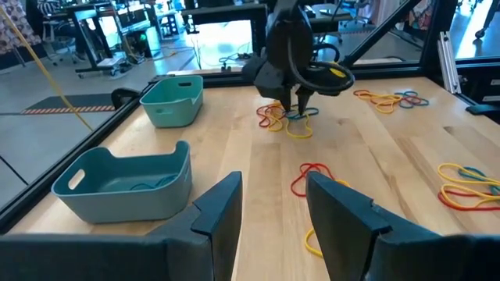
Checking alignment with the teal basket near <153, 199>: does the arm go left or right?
From what I can see, left.
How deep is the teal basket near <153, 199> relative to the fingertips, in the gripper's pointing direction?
5.8 inches from the fingertips.
